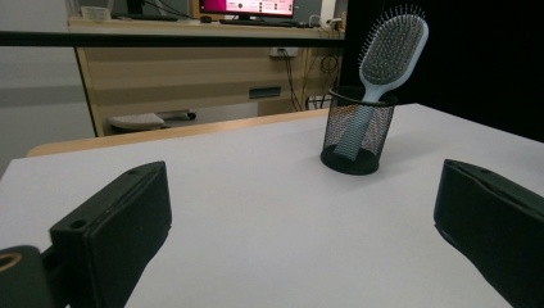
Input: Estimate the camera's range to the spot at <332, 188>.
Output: 13.2 in
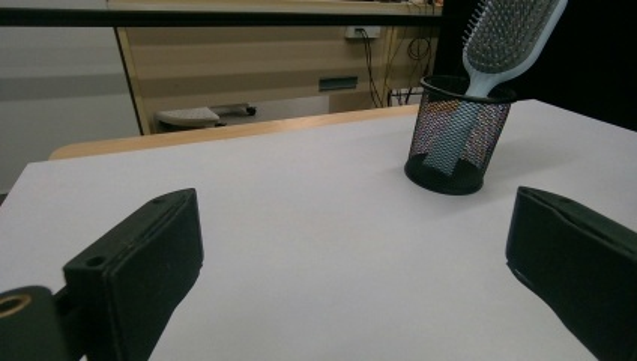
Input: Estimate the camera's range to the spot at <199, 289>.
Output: 8.3 in
